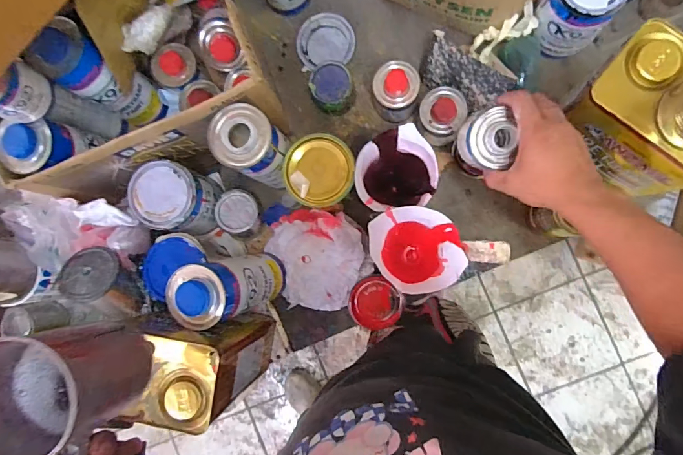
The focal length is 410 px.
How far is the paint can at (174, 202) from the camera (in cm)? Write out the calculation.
Opposite edges: (126, 192), (221, 192)
Real size ≈ 15.5 cm
Apparent size = 221 - 126 = 95 px
Distance from the camera = focal length * real size / apparent size = 410 * 15.5 / 95 = 66.9 cm
